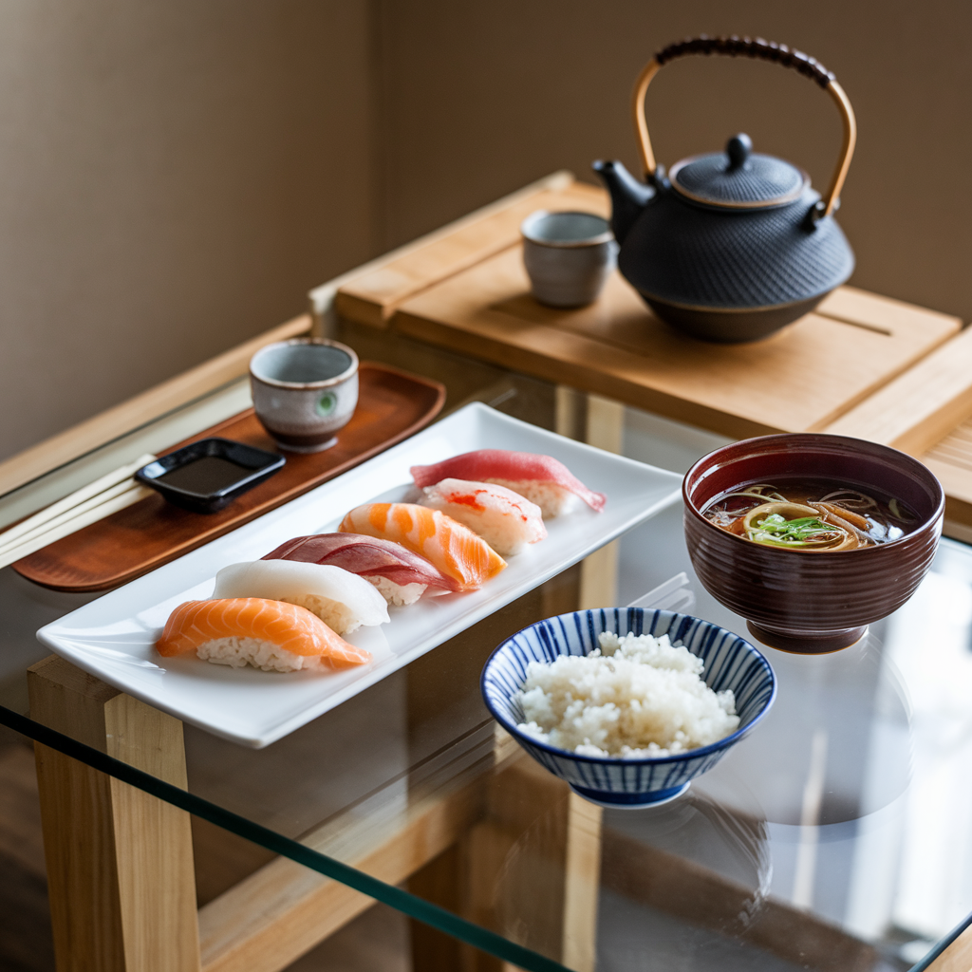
breadth of the cast iron teapot @ (731, 220): 167 mm
the blue striped rice bowl @ (582, 640) longest dimension: 117 mm
